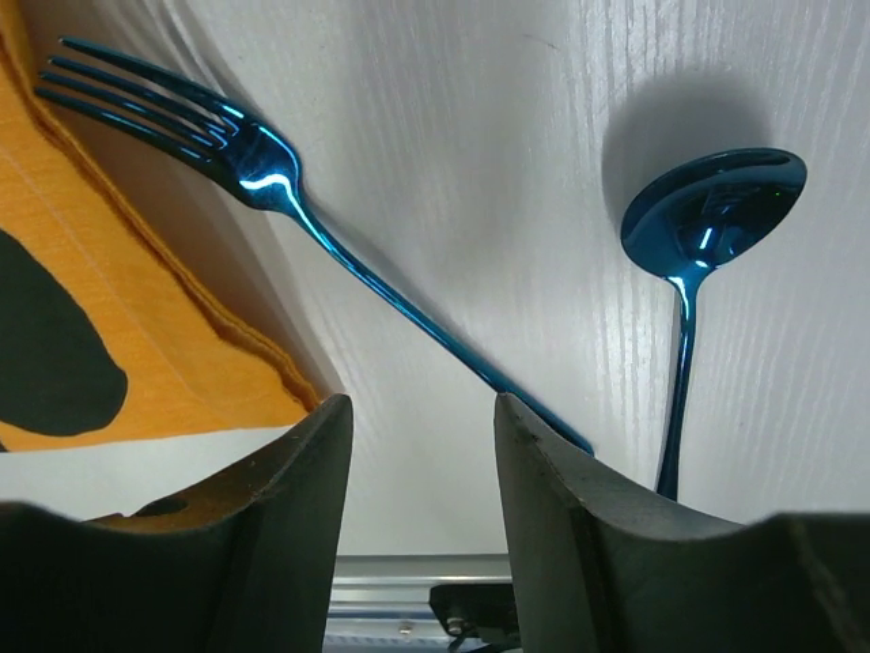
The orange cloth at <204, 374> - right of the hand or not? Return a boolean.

False

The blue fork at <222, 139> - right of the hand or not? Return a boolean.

False

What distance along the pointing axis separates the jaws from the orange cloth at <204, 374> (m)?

Approximately 0.034 meters.

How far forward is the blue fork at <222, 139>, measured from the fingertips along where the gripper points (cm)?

Approximately 4.2 centimeters.

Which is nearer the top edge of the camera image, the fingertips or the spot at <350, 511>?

The fingertips.

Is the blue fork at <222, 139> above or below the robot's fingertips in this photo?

Above.

